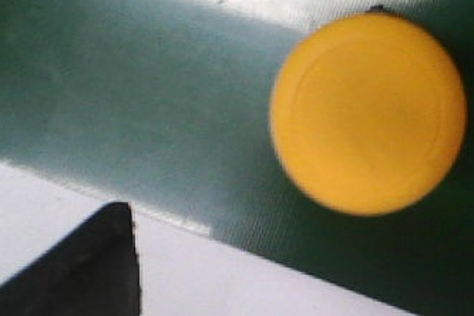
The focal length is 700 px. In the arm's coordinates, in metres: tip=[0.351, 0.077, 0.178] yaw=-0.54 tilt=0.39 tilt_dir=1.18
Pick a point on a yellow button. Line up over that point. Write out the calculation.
Yellow button: at (367, 97)
Spot straight below the gripper: (365, 220)
Gap right in the image ≈ 0.001 m
Gap up in the image ≈ 0.025 m
Image right, in the arm's axes = (cos(yaw), sin(yaw)) = (cos(-0.54), sin(-0.54)) = (0.858, -0.514)
Image up, in the arm's axes = (-sin(yaw), cos(yaw)) = (0.514, 0.858)
Move = gap right · image right + gap up · image up = 0.001 · (0.858, -0.514) + 0.025 · (0.514, 0.858) = (0.014, 0.021) m
Target = tip + move = (0.351, 0.077) + (0.014, 0.021) = (0.365, 0.098) m
Distance to move = √(0.014² + 0.021²) = 0.025 m
Lined up already (within 0.02 m)? 0.025 ≥ 0.02, so no
